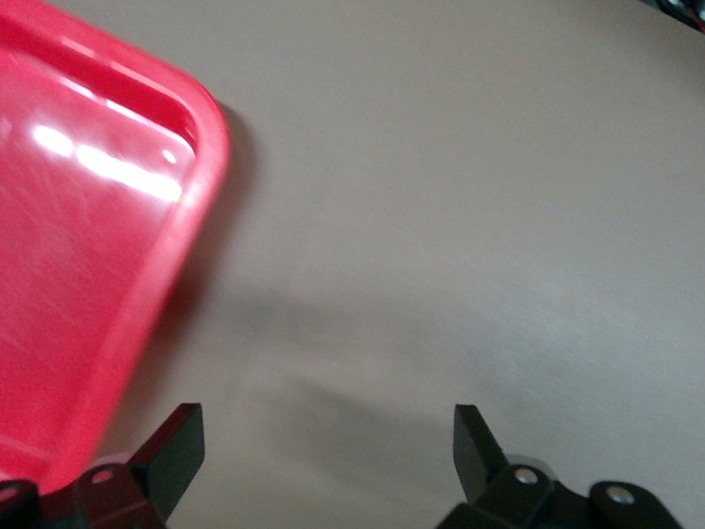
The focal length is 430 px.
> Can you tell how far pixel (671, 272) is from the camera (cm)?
24.6 centimeters
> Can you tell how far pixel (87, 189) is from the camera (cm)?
22.1 centimeters
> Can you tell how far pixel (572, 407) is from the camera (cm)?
24.4 centimeters
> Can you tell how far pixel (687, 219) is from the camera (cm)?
24.6 centimeters
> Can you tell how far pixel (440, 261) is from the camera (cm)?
23.7 centimeters
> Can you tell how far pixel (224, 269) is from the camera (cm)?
22.9 centimeters
